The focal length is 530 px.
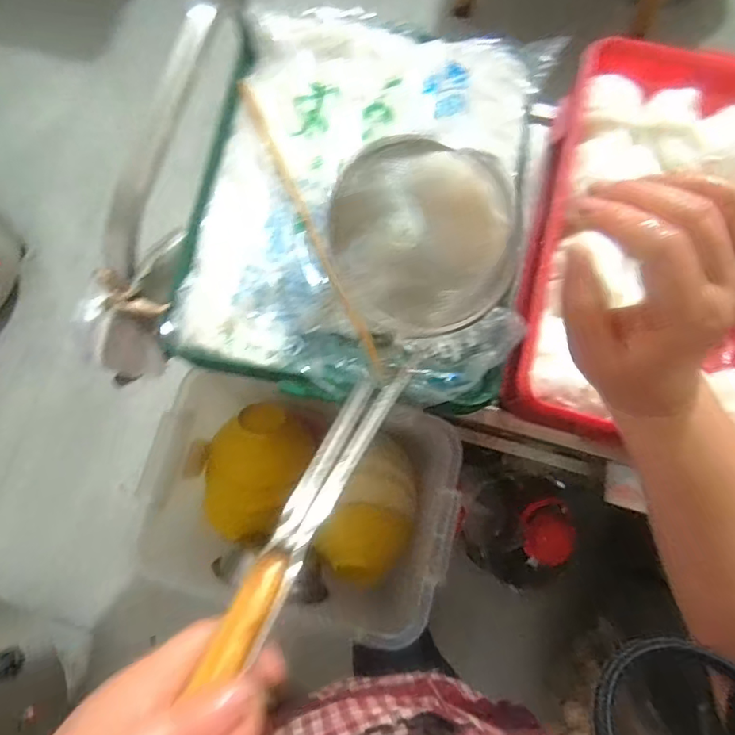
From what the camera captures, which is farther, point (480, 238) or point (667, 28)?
point (667, 28)

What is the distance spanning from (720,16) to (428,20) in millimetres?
1041

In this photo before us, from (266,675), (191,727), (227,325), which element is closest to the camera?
(191,727)

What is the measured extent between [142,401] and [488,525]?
0.928 meters

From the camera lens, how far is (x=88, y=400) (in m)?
1.373

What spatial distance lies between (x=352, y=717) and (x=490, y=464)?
2.317 feet

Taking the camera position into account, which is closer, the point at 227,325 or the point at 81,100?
the point at 227,325

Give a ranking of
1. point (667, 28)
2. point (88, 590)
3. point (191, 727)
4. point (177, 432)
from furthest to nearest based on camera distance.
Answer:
1. point (667, 28)
2. point (88, 590)
3. point (177, 432)
4. point (191, 727)

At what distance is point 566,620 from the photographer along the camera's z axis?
45.56 inches

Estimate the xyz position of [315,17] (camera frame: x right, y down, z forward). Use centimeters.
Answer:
(-6.8, -44.9, 64.1)

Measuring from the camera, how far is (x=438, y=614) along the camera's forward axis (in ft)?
4.299

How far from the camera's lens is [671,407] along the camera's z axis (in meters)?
0.291

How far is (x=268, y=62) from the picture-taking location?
631 millimetres

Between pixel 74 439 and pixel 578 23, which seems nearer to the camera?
pixel 74 439

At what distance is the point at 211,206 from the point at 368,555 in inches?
23.28

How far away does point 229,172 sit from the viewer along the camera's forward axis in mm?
616

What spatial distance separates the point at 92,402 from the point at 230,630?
4.225 feet

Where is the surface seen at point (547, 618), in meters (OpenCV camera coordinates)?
(0.386, 0.537, 1.189)

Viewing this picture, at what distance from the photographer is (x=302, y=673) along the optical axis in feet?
2.455

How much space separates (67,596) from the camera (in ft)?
4.337

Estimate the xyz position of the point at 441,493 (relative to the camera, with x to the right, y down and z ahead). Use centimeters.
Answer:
(11.2, 19.2, 83.2)

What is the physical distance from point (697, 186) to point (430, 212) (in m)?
0.248

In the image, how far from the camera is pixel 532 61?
0.635 metres
